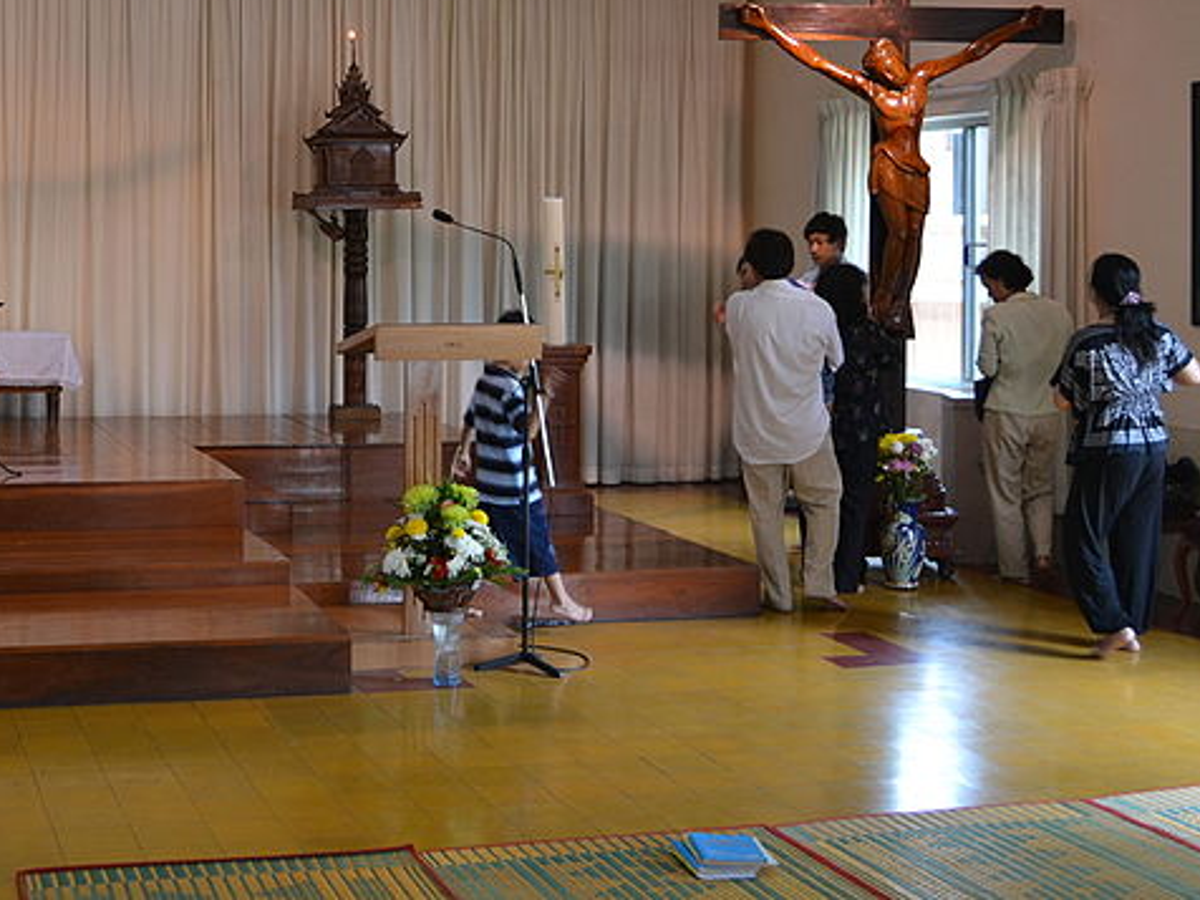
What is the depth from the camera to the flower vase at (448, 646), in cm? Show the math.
Edge pixels: (445, 612), (447, 688)
Real size parallel to the image plane ~ 28.3 cm
Size in pixels = sqrt((447 - 445)**2 + (688 - 612)**2) = 76 px
Focal length ~ 2020 px
Depth = focal length * real size / size in pixels = 2020 * 28.3 / 76 = 752.2 cm
